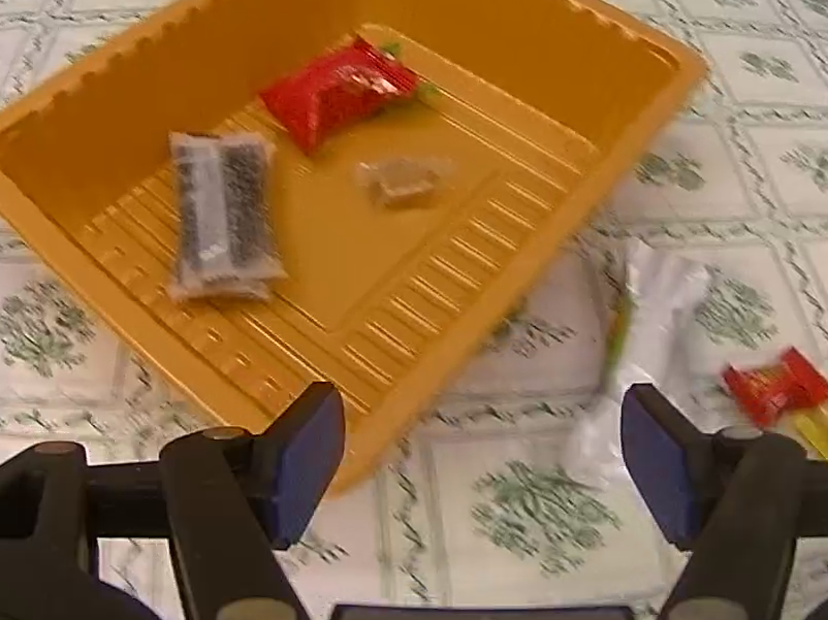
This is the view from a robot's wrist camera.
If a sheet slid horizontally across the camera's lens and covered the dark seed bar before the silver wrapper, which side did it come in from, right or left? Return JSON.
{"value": "left"}
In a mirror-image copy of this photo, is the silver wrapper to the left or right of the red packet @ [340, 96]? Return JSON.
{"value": "left"}
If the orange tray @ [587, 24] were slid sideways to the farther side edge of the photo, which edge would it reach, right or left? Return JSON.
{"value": "left"}
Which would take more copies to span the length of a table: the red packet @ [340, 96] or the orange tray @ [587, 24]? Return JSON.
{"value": "the red packet"}
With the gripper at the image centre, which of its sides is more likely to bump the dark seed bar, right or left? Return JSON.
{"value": "left"}
